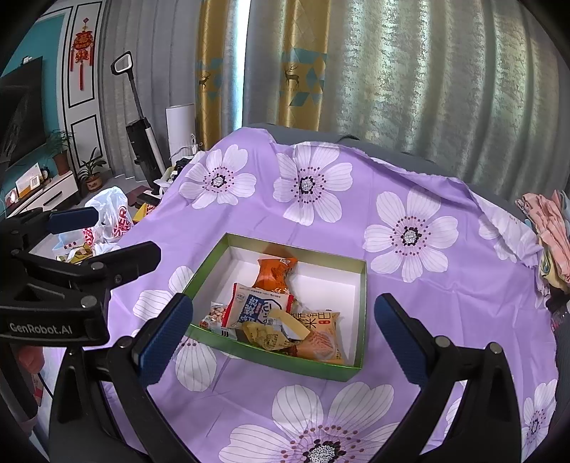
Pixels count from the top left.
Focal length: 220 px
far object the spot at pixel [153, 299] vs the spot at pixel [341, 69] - the spot at pixel [341, 69]
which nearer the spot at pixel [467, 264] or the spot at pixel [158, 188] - the spot at pixel [467, 264]
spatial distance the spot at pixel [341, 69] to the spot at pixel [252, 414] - 107.2 centimetres
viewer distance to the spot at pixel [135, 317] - 30.4 centimetres
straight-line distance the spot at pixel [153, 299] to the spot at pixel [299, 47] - 101.0 centimetres
